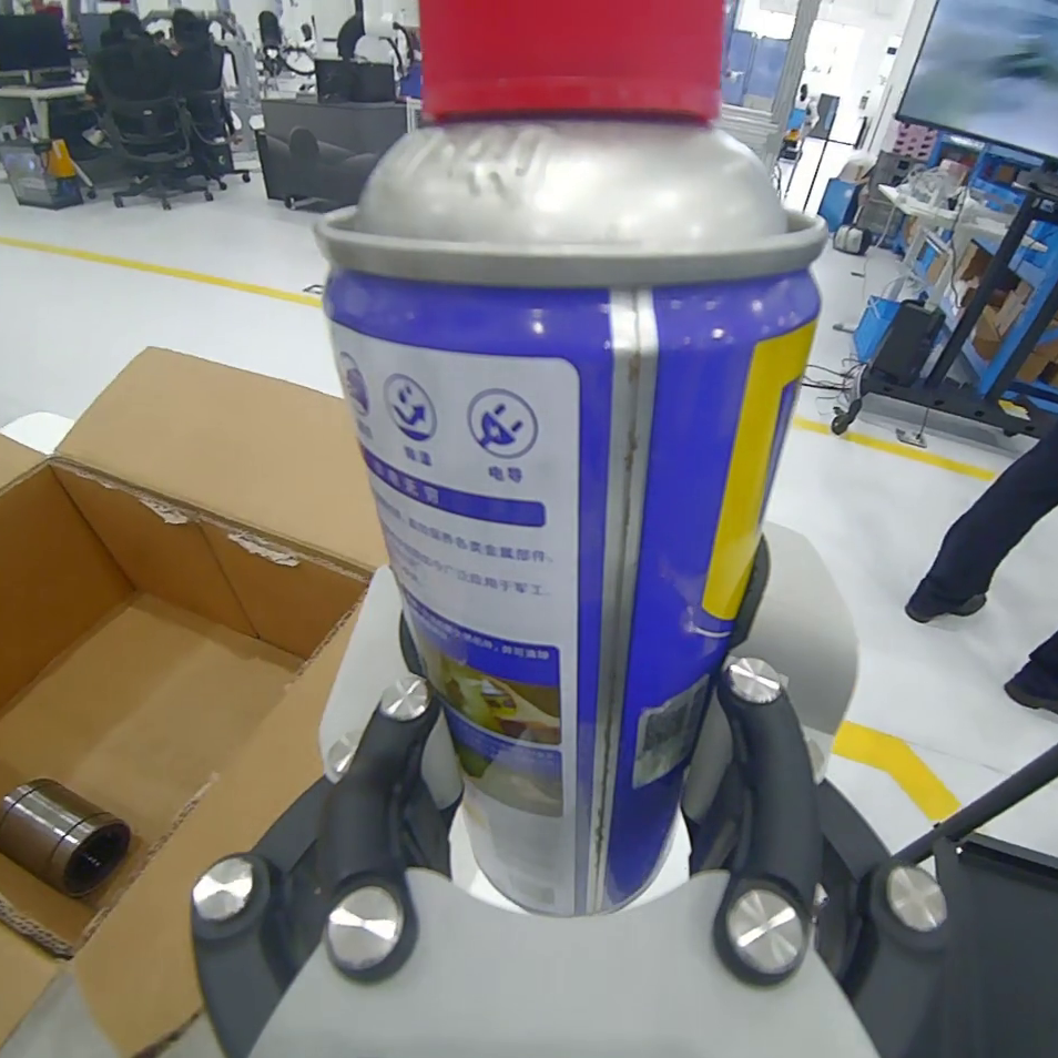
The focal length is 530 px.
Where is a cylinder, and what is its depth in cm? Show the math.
Pixel: (47, 827)
Opposite edges: (35, 874), (81, 797)
Size in pixels = √((81 − 35)² + (874 − 797)²) = 90 px
Actual size ≈ 5.0 cm
Depth = focal length × actual size ÷ size in pixels = 530 × 5.0 ÷ 90 = 29.4 cm
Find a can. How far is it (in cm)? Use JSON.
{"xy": [575, 318], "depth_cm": 5.2}
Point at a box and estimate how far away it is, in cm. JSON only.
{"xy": [111, 611], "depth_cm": 47.1}
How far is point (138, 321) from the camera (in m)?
2.22
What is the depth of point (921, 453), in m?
2.10
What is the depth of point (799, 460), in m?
1.95
